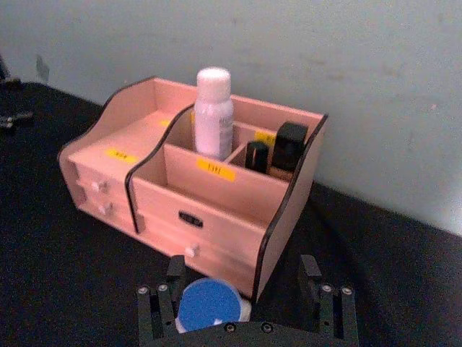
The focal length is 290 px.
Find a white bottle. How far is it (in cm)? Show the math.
Position in the image: (214, 104)
Edge pixels: (213, 67), (213, 157)
Apparent size = 157 - 67 = 90 px
Physical size ~ 9.9 cm
Distance = focal length * physical size / apparent size = 290 * 9.9 / 90 = 31.9 cm
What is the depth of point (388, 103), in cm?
36.5
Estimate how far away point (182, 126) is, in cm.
36.8
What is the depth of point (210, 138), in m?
0.32
